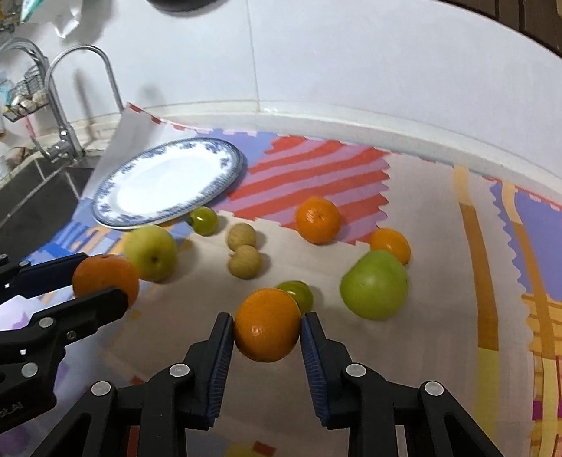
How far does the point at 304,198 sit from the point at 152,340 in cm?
21.0

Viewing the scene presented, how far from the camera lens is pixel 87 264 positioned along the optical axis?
0.398ft

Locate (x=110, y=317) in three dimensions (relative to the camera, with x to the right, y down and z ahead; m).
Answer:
(-0.086, 0.044, 0.110)

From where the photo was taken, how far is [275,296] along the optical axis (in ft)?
0.384

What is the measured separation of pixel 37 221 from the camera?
36.5 cm

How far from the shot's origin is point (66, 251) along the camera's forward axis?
255 mm

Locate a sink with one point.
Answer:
[24, 205]

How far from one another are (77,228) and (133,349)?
218 mm

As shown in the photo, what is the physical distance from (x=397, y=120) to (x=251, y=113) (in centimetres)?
22.9

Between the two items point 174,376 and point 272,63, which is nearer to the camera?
point 174,376

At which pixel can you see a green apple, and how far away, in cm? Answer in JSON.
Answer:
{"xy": [374, 290], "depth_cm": 16.1}

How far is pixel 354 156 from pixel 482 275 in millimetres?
231

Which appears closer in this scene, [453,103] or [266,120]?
[453,103]

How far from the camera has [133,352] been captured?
168 mm

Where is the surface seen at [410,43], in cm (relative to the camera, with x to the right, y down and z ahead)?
(17.0, -24.3, 25.6)

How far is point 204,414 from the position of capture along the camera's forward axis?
0.060m

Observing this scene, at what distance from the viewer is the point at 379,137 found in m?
0.353

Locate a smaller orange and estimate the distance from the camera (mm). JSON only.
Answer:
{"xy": [267, 324], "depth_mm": 107}

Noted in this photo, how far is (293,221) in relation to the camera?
0.269 meters

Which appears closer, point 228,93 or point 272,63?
point 272,63
